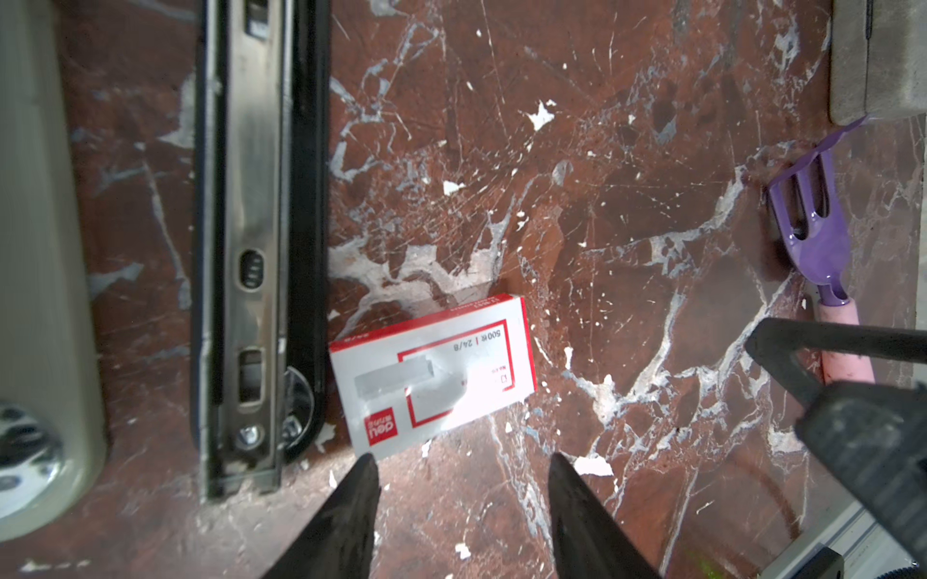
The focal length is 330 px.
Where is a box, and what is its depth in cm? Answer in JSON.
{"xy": [436, 370], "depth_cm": 11.7}
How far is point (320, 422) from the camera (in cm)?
10.7
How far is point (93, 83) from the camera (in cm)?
8.5
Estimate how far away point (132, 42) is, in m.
0.09
